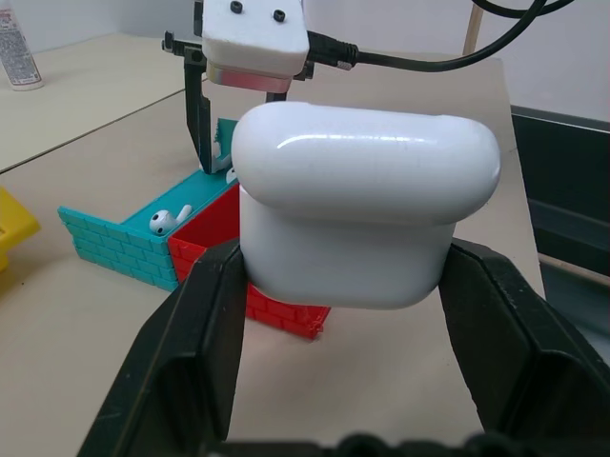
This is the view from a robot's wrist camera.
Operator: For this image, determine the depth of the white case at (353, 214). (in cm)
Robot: I'd estimate 7.1 centimeters.
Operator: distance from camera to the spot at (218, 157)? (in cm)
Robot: Its depth is about 28.5 centimeters.
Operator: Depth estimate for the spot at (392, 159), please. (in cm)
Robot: I'd estimate 6.6 centimeters.
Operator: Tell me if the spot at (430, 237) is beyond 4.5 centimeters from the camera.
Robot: Yep
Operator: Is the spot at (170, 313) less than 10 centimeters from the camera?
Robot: Yep
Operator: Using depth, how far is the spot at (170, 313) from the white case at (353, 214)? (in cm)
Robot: Straight line: 3.8 centimeters.
